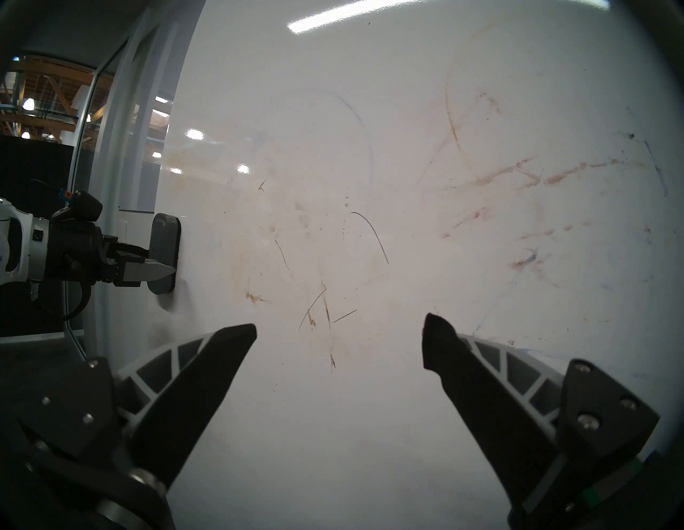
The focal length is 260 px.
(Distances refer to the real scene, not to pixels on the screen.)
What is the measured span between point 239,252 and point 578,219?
330 mm

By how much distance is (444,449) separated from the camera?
0.194m

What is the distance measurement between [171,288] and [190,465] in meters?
0.317

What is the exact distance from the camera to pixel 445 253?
0.200 meters

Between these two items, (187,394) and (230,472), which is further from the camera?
(230,472)

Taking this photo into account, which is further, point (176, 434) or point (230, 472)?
point (230, 472)

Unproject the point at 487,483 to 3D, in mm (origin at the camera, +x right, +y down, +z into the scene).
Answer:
(123, 185, 174)

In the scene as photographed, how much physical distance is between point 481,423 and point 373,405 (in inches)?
6.96

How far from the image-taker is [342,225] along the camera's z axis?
0.245m

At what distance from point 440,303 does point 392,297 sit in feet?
0.130

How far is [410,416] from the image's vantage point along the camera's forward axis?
0.210 metres

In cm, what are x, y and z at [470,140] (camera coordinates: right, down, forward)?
(10.3, -9.3, 19.0)

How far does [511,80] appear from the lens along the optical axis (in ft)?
0.563

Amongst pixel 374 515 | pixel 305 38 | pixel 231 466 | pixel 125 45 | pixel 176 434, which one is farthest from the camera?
pixel 125 45

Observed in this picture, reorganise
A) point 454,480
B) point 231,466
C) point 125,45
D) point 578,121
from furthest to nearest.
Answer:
point 125,45 > point 231,466 > point 454,480 > point 578,121

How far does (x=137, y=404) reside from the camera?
59 mm

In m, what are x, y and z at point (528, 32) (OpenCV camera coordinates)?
(0.156, -0.186, 0.159)

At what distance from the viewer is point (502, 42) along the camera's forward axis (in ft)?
0.563

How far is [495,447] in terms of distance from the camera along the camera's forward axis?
0.207 ft

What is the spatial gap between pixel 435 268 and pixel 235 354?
16.1 centimetres

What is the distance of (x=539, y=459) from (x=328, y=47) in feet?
1.143

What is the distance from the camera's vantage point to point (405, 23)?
8.35 inches

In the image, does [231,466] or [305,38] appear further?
[231,466]
